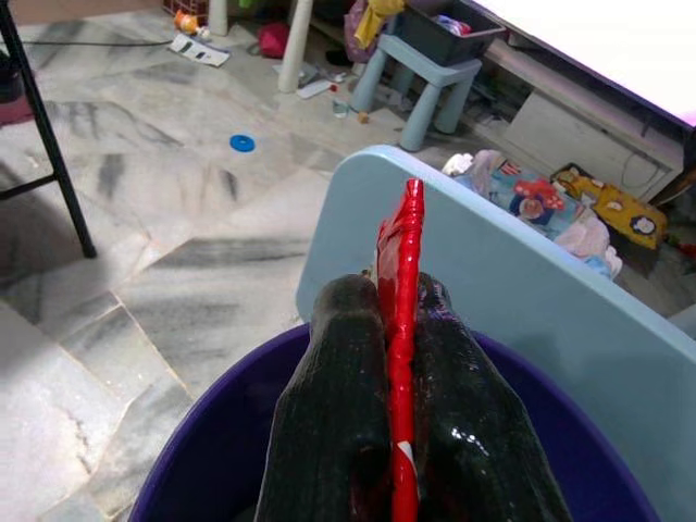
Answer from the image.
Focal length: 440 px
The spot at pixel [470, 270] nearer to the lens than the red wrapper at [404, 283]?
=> nope
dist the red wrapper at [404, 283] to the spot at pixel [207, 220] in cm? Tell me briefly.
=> They're about 105.6cm apart.
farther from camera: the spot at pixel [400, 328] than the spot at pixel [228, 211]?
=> nope
